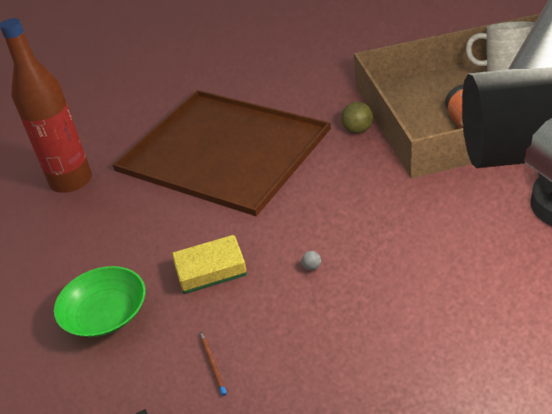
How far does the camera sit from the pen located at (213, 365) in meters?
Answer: 0.94 meters
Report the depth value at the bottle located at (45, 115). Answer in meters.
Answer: 1.16 meters
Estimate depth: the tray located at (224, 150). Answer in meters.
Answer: 1.30 meters
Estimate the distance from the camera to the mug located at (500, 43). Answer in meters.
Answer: 1.24 meters
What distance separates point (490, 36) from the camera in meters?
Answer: 1.26 meters
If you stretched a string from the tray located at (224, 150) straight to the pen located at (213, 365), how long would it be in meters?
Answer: 0.47 meters
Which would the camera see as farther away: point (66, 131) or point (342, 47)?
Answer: point (342, 47)
